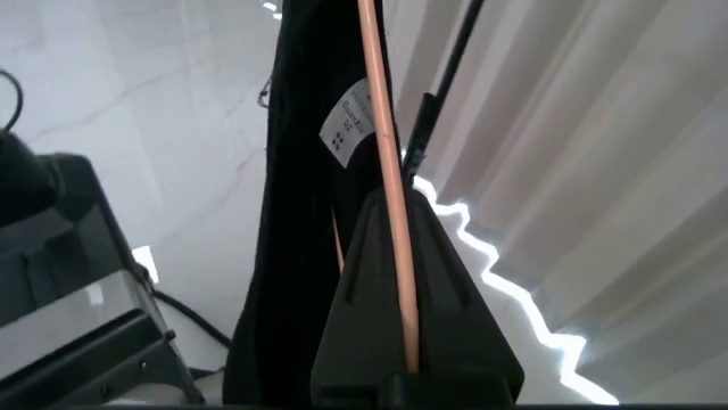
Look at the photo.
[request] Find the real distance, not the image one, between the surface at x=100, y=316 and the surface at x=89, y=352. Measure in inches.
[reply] approx 1.3 in
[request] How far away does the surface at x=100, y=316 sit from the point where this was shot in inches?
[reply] I'd estimate 13.6 in.
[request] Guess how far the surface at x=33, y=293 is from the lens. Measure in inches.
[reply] Approximately 13.9 in.
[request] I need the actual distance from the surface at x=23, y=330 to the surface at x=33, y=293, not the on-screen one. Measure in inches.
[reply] Around 1.5 in.
